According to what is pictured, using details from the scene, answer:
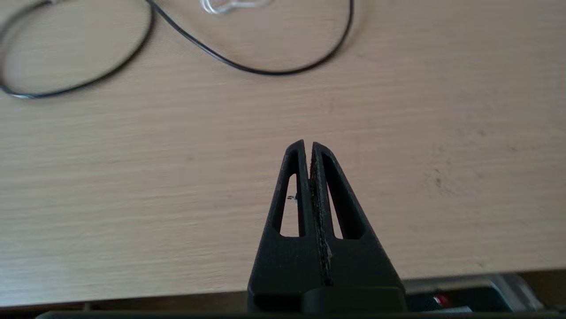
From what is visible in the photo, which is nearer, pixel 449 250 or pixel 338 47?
pixel 449 250

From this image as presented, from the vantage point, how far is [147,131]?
0.307 metres

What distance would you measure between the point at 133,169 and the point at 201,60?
0.144m

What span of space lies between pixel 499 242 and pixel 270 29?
31.5cm

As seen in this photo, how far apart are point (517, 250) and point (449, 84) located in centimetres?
16.6

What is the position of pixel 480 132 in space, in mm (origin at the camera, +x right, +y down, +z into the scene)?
(189, -29, 272)

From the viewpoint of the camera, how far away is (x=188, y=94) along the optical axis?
320 millimetres

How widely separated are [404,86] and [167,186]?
0.856ft

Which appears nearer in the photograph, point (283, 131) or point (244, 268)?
point (244, 268)

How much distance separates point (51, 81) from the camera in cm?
34.4

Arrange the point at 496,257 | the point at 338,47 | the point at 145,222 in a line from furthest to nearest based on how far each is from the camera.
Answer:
the point at 338,47 → the point at 145,222 → the point at 496,257

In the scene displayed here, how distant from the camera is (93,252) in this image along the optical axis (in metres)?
0.265

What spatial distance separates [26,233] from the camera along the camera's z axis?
10.91 inches

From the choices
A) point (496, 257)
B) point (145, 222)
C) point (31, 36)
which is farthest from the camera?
point (31, 36)

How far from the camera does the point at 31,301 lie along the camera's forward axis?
10.02 inches

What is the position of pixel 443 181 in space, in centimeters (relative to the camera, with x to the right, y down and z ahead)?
(14.5, 1.6, 25.6)

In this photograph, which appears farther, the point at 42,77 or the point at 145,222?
the point at 42,77

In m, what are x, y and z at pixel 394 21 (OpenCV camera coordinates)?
(0.130, -0.164, 0.332)

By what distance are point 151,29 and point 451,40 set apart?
0.355 meters

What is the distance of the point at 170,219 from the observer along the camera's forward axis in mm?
268

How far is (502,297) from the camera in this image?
0.218 meters

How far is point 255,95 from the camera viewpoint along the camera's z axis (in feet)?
1.022

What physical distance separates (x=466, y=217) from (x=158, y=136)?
30.3cm
